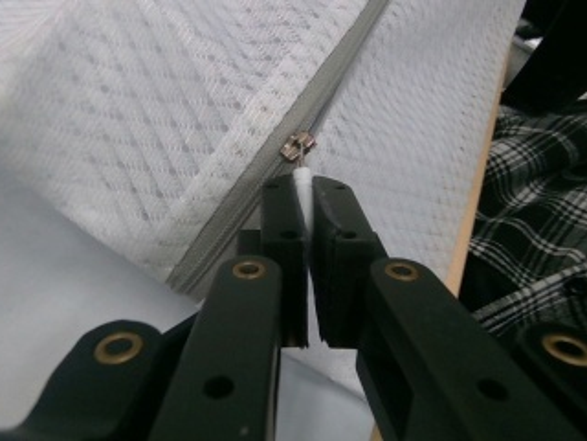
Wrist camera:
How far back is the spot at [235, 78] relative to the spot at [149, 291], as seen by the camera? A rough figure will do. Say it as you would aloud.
twenty-nine millimetres
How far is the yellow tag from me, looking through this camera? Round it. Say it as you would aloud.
no yellow tag visible
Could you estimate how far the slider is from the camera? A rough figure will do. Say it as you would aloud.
one hundred forty-five millimetres
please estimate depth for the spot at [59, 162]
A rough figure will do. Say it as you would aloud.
one hundred twenty-two millimetres
